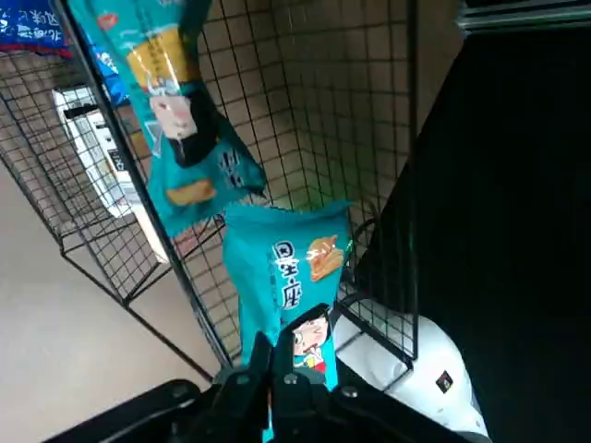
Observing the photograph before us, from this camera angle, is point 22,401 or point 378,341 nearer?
point 378,341

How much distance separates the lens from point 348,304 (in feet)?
1.834

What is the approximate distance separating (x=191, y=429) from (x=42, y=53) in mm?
462

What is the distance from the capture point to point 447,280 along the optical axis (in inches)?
30.88

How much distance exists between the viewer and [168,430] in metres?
0.095

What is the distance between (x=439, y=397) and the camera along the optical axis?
38.8 cm

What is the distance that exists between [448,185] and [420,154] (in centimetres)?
10.4

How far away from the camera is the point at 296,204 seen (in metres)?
0.684

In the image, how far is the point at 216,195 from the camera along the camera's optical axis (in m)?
0.174

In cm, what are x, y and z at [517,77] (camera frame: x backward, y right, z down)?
(-68.8, 42.9, -28.4)

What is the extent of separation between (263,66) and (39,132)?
1.039 ft

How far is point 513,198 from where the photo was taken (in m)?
0.681

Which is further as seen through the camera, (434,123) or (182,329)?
(434,123)

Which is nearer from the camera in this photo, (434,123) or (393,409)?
(393,409)

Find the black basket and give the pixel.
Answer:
(199, 305)

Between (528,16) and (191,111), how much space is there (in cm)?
77.1

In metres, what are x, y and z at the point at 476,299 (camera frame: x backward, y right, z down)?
(-0.734, 0.372, 0.158)

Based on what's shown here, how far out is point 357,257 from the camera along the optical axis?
32.97 inches
